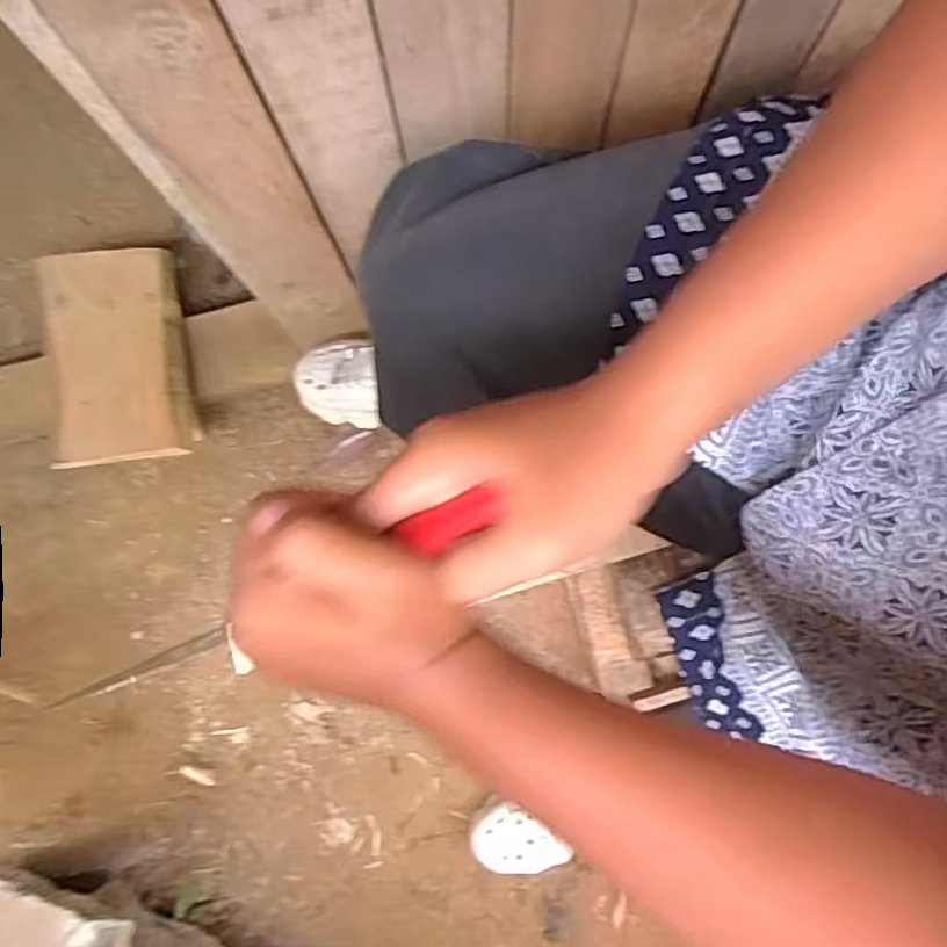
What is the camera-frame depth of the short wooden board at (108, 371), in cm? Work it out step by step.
Edges: (111, 249), (132, 460)
Actual size across the line of sight ≈ 29.7 cm
Size in pixels = √((132 - 111)² + (460 - 249)²) = 212 px
Focal length ≈ 790 px
Distance = focal length · actual size / size in pixels = 790 · 29.7 / 212 = 110.7 cm
